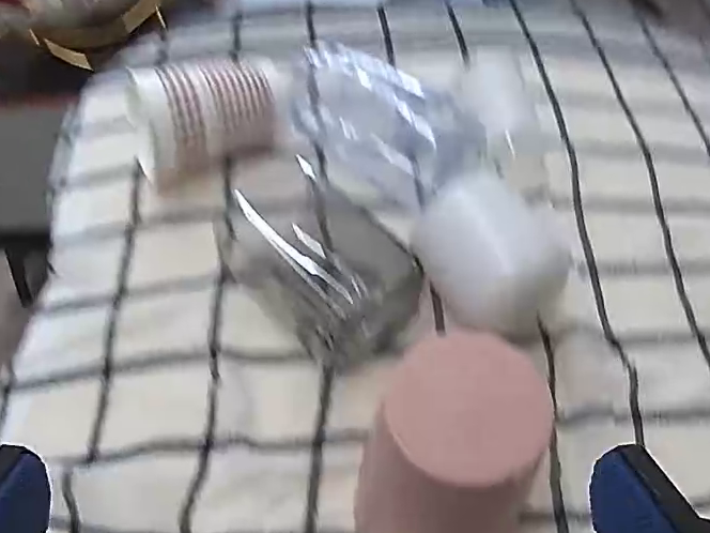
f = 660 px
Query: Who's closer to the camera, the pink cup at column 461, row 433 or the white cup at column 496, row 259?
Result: The pink cup
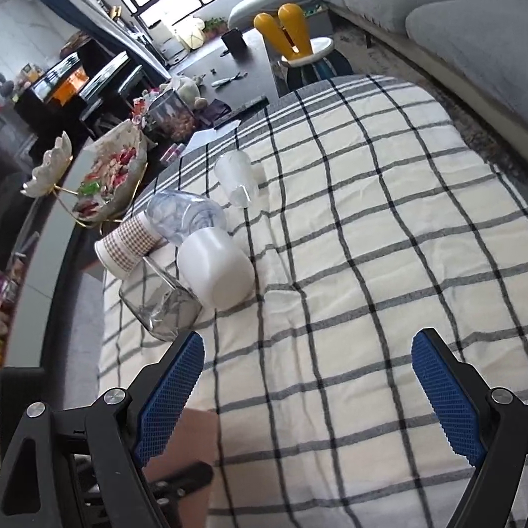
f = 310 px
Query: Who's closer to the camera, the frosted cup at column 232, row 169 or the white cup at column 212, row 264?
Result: The white cup
